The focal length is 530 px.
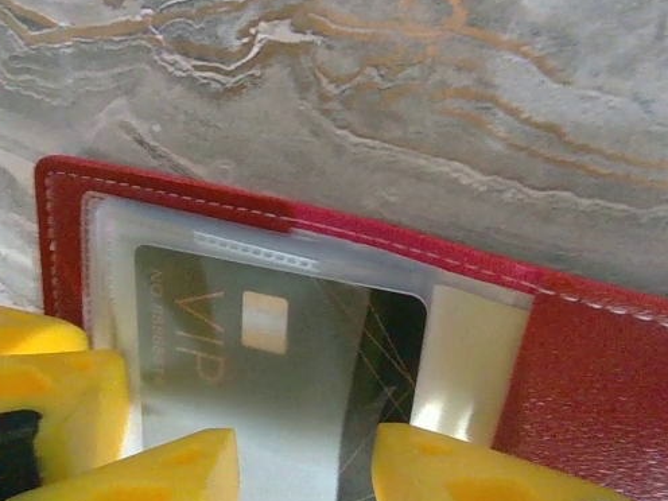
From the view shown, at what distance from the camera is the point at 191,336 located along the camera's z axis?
0.105m

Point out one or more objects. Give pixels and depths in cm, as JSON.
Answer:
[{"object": "dark credit card", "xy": [275, 345], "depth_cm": 9.9}]

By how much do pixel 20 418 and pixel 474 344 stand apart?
0.068 m

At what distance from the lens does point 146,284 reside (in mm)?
107

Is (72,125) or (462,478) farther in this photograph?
(72,125)

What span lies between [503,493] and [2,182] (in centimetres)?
12.4

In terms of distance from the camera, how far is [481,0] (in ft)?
0.248

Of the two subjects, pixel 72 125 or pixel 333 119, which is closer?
pixel 333 119

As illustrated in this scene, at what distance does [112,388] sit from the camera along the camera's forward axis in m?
0.098

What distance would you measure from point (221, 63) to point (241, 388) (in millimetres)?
62

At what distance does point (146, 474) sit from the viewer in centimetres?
7.1

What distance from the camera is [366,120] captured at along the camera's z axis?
8.6 centimetres

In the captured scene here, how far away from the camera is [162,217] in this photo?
0.101 meters

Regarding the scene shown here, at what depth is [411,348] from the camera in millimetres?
89

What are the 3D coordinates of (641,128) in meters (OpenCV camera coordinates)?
(0.042, -0.017, 0.074)

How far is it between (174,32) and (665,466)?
0.109 metres

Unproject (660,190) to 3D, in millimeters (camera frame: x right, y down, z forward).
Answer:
(45, -8, 75)
